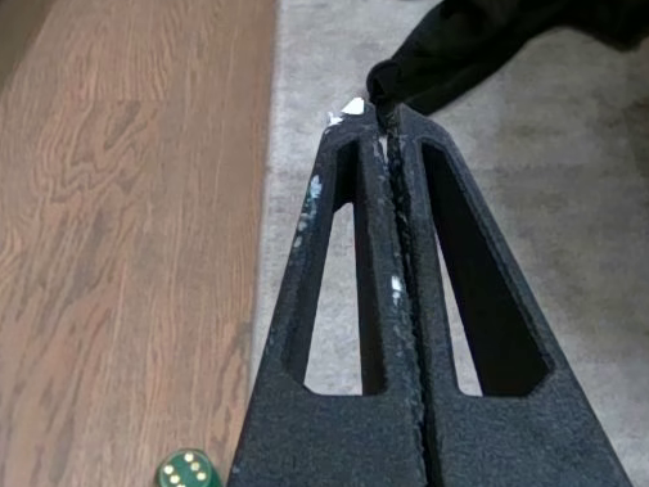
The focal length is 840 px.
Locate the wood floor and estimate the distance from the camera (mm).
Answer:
(94, 125), 1139 mm

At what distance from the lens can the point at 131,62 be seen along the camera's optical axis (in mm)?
1237

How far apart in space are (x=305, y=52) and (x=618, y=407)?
69.0 cm

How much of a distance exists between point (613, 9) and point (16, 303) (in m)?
0.958

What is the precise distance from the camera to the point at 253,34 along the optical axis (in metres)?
1.289

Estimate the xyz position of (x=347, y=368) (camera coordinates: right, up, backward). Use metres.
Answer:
(0.018, -0.126, -0.866)

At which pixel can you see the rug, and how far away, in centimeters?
(593, 240), 99.1 centimeters

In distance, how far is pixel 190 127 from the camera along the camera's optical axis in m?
1.134

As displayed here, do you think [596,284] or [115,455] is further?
[596,284]

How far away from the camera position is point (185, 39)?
1.279 meters

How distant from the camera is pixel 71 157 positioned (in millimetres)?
1098

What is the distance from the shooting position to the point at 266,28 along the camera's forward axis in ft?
4.265

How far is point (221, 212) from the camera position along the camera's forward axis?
1.028 meters

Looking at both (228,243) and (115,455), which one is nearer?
(115,455)

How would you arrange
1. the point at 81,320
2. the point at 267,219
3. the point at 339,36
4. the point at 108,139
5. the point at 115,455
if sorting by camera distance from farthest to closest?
the point at 339,36 > the point at 108,139 > the point at 267,219 > the point at 81,320 > the point at 115,455

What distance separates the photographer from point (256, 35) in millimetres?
1289

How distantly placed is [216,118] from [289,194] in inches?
7.44

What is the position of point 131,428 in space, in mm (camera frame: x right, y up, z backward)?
(-193, -180, -833)

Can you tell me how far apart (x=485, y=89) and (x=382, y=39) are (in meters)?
0.188
